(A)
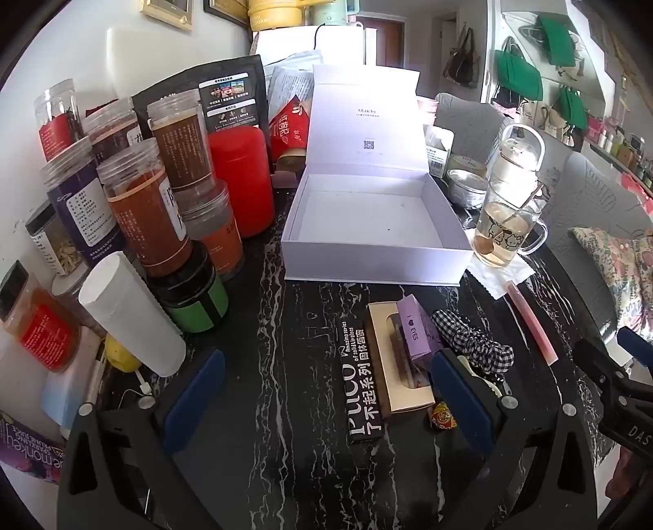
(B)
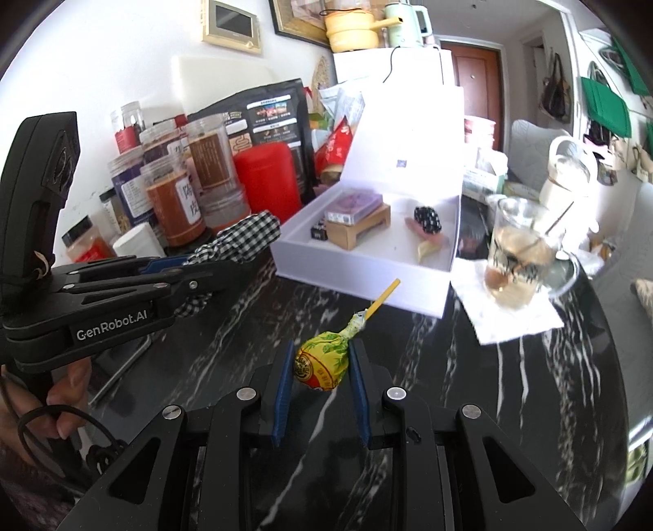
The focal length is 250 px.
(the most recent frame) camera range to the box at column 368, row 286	278mm
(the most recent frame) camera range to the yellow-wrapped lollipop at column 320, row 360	107mm
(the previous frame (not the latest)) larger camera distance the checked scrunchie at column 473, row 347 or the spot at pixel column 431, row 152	the spot at pixel column 431, row 152
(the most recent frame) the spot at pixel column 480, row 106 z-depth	2454mm
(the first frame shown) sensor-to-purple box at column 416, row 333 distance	166mm
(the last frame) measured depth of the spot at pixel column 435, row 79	713mm
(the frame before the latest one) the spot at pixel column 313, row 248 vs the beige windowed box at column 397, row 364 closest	the beige windowed box at column 397, row 364
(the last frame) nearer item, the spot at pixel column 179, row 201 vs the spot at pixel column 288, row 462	the spot at pixel column 288, row 462
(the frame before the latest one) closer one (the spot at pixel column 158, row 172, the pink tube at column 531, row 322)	the spot at pixel column 158, row 172
